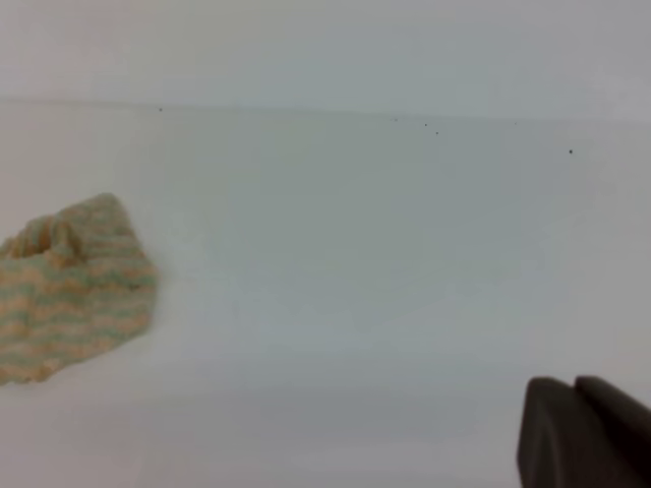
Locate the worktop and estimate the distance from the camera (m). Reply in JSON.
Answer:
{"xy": [387, 264], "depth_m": 0.429}

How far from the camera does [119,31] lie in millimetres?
532

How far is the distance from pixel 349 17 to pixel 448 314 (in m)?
0.290

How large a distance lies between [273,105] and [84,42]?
0.561 ft

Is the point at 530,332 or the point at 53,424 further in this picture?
the point at 530,332

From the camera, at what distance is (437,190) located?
1.690ft

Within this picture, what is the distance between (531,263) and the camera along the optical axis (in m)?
0.449

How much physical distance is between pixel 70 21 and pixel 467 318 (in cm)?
40.6

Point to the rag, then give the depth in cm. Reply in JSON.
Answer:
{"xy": [66, 286], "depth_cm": 35.3}

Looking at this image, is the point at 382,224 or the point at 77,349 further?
the point at 382,224

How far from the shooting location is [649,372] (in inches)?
14.71

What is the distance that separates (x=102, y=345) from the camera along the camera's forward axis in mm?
341

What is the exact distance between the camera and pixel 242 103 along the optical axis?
583mm

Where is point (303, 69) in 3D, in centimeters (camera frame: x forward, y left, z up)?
(56.9, 1.0, 17.6)

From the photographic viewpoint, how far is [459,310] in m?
0.400

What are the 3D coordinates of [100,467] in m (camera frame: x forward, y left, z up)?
(0.285, 0.098, -0.094)

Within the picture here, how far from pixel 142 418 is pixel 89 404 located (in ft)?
0.093

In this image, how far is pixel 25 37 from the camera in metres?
0.530

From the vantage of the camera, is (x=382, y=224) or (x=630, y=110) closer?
(x=382, y=224)
